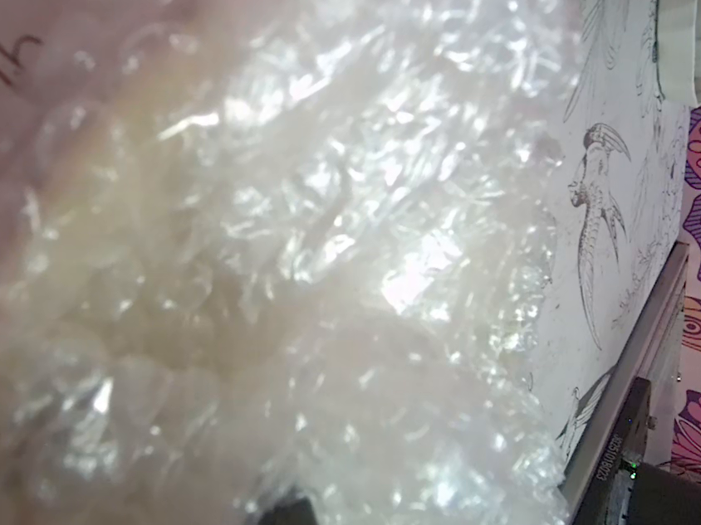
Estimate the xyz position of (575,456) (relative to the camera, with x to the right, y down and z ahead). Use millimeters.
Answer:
(126, 102, 357)

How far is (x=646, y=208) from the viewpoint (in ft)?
1.360

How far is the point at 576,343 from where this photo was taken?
0.313 meters

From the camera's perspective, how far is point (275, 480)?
0.289 feet

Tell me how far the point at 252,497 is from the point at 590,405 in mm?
319

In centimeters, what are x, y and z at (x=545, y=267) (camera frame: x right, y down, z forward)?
(7.9, 0.0, 24.8)

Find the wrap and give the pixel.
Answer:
(280,218)

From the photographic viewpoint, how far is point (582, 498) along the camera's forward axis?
0.374 m

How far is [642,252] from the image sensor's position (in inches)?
16.75

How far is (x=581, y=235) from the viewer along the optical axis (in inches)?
11.30

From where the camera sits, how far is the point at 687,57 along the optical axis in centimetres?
34.7

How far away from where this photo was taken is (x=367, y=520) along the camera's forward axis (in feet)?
0.350
